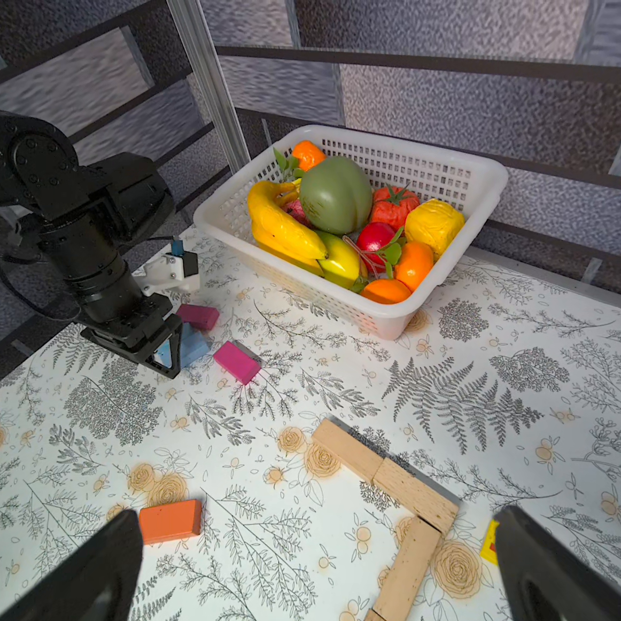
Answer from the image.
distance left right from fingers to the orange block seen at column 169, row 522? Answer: 14.8 cm to the left
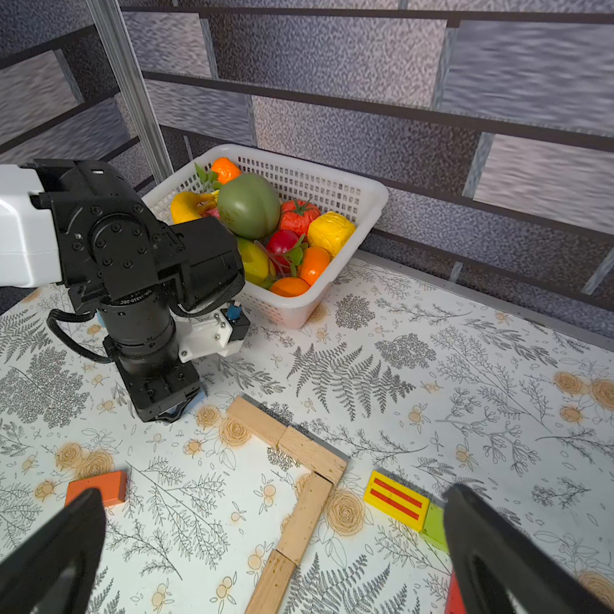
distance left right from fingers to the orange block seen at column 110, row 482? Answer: 17.9 cm to the left
